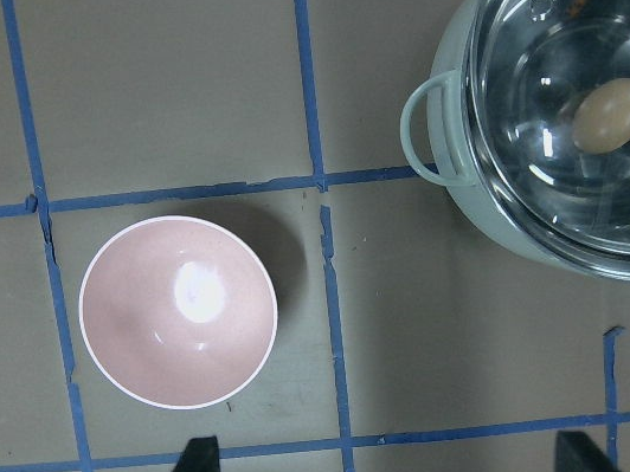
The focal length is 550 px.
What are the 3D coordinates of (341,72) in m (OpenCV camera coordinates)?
(0.022, -0.134, 0.454)

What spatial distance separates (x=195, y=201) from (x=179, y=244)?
4.0 centimetres

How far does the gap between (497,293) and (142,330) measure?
30.4cm

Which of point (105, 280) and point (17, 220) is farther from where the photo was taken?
point (17, 220)

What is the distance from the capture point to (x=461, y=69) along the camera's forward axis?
32.4 centimetres

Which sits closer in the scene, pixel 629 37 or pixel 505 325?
pixel 629 37

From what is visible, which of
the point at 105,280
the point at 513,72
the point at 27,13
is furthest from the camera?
the point at 27,13

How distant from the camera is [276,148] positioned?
464 mm

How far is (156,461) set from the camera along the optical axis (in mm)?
501

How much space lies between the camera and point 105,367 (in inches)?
16.61

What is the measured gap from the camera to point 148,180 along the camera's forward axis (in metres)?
0.472

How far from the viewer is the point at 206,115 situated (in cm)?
46.4

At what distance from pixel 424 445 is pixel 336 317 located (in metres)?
0.142

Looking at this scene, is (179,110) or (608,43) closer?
(608,43)

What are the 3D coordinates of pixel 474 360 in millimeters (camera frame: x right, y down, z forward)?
(140, 109, 475)

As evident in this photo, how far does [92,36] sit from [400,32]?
25.1 cm

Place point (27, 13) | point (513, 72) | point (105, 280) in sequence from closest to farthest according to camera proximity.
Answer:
point (513, 72) < point (105, 280) < point (27, 13)

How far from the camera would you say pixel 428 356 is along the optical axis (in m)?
0.476

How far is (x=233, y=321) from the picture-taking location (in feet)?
1.547

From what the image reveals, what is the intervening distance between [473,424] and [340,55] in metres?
0.340

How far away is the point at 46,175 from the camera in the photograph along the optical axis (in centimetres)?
47.6

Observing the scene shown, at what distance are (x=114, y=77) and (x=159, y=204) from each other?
109 mm

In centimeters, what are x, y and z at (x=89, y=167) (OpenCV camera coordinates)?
(-19.0, -5.8, 47.4)
